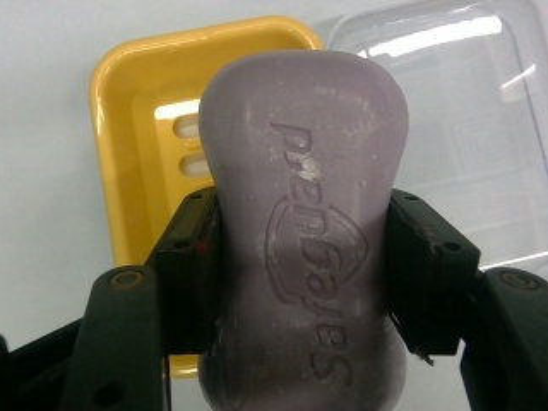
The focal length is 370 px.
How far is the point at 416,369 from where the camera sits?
17.2cm

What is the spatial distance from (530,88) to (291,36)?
0.119 metres

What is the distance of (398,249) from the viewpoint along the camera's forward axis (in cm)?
8.3

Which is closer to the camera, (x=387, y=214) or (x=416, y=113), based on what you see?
(x=387, y=214)

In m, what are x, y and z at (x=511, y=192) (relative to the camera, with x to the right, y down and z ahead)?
(0.110, -0.006, 0.174)

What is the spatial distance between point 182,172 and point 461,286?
123 mm

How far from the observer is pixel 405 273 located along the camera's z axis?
0.080m

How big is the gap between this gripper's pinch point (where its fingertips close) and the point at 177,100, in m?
0.087

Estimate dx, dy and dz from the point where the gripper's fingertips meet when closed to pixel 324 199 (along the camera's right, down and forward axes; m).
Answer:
(0.003, -0.008, -0.035)

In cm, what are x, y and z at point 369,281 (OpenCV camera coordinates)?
(2.1, 1.7, 8.1)

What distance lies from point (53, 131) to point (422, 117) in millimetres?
173

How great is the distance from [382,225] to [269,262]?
0.092ft

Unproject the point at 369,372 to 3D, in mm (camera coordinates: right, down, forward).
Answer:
(20, 35, 77)

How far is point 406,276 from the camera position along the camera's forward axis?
7.9 cm

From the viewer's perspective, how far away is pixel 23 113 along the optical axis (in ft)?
0.560

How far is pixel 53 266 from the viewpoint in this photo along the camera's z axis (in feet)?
0.556

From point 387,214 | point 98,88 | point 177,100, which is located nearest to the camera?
point 387,214

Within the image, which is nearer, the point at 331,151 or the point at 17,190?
the point at 331,151

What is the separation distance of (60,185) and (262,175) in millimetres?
135

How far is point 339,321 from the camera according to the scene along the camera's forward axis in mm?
77

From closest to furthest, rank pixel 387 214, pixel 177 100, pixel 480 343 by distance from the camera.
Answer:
pixel 480 343 < pixel 387 214 < pixel 177 100

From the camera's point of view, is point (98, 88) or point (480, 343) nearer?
point (480, 343)

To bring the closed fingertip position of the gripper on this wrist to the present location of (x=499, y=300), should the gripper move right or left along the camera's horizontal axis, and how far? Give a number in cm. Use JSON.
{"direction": "right", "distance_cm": 3.1}

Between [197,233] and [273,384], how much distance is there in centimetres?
3.4

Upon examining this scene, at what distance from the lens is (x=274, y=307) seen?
7.7 centimetres

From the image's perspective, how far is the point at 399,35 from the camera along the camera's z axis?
6.86 inches

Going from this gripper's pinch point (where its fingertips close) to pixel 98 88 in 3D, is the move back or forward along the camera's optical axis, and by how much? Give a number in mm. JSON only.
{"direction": "forward", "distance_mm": 23}
